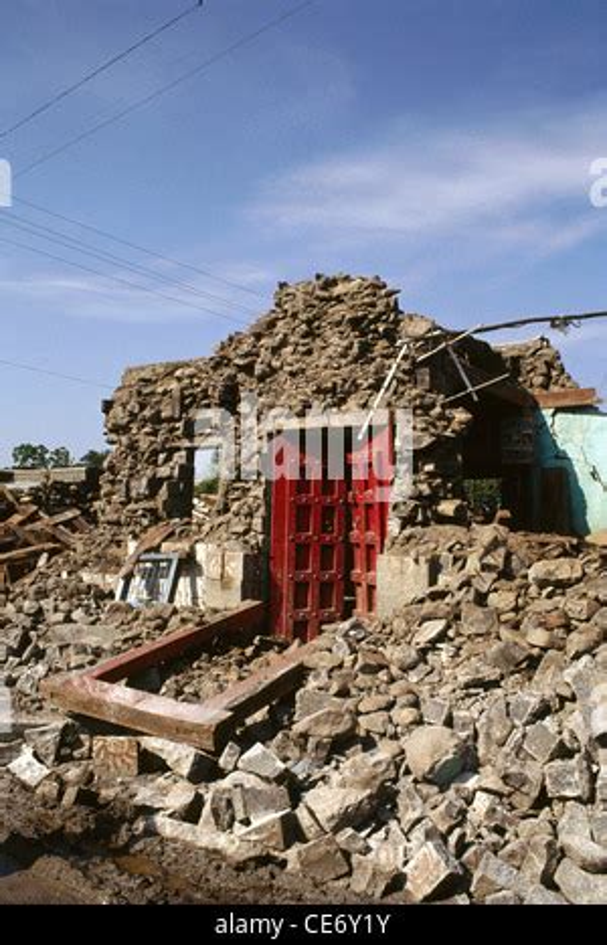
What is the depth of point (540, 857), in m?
4.432
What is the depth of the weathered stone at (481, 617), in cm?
671.1
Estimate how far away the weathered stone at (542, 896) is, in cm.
427.3
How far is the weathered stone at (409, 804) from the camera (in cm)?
507.4
